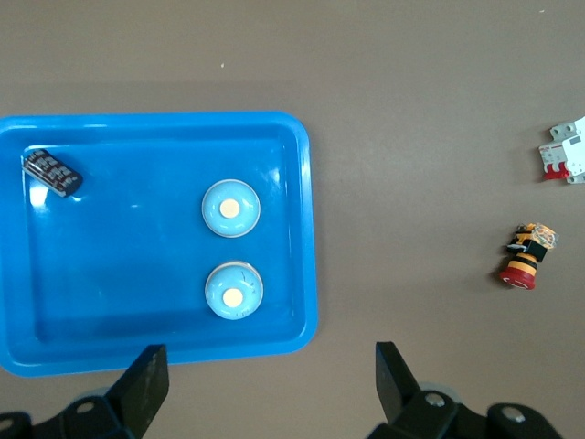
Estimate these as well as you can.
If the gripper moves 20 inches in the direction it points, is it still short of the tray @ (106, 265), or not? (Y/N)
N
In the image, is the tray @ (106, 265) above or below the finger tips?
above
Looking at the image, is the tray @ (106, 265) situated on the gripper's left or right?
left
